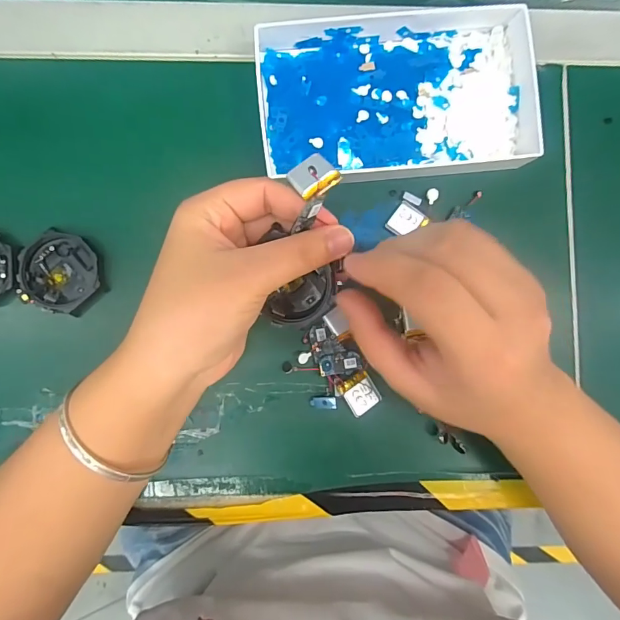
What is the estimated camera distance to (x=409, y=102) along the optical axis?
0.276m

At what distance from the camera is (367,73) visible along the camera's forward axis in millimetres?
273

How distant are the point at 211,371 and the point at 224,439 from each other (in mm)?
88

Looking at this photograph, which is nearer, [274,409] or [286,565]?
[274,409]

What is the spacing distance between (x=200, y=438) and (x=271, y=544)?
0.143 meters

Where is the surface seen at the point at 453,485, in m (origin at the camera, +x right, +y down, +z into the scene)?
(0.093, 0.114, 0.288)

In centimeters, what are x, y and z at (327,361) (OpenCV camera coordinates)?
(1.0, 3.2, 26.9)

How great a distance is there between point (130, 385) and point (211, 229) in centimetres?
8.1

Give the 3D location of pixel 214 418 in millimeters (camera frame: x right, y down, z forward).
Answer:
(-64, 70, 269)

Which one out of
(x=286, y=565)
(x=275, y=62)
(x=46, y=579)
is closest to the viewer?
(x=46, y=579)

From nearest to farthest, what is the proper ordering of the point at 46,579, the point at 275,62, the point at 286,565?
the point at 46,579 < the point at 275,62 < the point at 286,565

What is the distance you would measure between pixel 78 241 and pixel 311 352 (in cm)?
16.6

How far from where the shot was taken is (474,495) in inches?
11.33

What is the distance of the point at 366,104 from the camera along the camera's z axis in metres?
0.273

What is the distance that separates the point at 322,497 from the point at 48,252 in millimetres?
239

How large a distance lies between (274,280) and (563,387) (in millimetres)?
161

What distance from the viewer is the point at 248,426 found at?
27.2 cm

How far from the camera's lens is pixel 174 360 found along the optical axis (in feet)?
0.594

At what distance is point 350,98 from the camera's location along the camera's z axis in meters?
0.272

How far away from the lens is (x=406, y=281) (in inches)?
6.35

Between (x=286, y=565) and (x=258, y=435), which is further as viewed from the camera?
(x=286, y=565)

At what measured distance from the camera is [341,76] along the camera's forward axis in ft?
0.891

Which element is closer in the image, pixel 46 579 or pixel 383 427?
pixel 46 579
